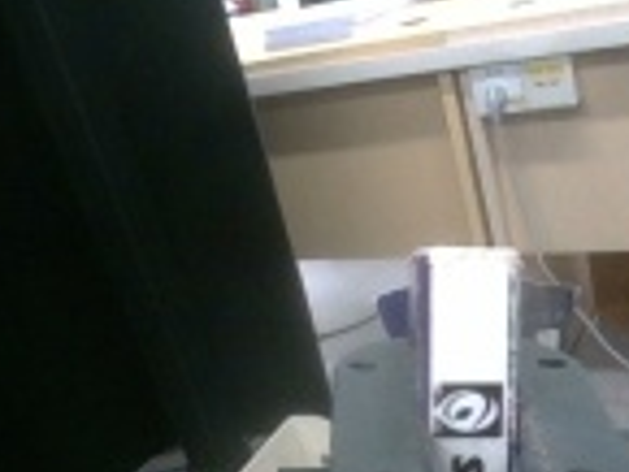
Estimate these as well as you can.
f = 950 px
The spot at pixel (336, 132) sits 5.8 feet from the camera.
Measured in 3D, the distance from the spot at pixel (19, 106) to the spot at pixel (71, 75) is 0.4 feet.
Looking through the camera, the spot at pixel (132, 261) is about 4.9 feet away.
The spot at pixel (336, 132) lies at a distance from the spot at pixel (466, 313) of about 5.5 feet.
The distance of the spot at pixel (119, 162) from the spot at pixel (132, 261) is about 0.5 feet.
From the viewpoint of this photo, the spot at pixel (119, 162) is 4.8 feet away.
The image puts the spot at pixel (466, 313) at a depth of 0.3 feet.
